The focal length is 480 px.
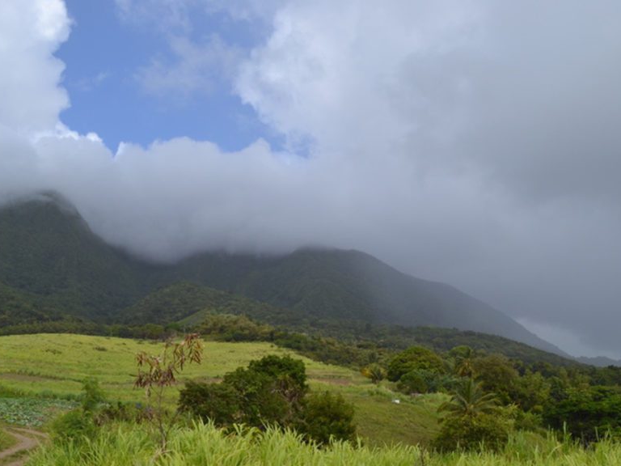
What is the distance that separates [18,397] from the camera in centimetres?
3311

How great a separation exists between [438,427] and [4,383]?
35.6 metres

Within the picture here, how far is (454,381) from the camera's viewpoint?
61206mm

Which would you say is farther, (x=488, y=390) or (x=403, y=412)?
(x=488, y=390)

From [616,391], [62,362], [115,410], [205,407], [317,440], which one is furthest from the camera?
[616,391]

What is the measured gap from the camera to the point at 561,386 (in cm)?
8087

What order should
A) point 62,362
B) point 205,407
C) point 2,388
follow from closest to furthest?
point 205,407 → point 2,388 → point 62,362

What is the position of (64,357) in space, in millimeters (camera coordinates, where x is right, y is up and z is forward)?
(-31241, -15905, 59227)

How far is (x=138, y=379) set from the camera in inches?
252

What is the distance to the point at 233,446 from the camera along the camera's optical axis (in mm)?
5837

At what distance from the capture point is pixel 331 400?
1126 inches

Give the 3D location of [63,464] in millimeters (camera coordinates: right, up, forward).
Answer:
(-3426, -3217, 6471)

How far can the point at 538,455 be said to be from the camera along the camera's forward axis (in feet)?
23.3

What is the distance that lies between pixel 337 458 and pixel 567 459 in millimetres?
3098

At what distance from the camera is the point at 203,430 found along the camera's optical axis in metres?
6.27

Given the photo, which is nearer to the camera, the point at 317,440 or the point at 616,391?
the point at 317,440

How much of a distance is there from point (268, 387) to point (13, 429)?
39.8 ft

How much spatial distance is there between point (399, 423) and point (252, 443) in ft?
112

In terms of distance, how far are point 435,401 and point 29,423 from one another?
122 ft

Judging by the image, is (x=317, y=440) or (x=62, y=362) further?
(x=62, y=362)

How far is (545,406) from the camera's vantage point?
58.4m

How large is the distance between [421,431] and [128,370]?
35911mm

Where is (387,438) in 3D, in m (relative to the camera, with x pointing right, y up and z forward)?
(5.25, -14.14, 33.09)
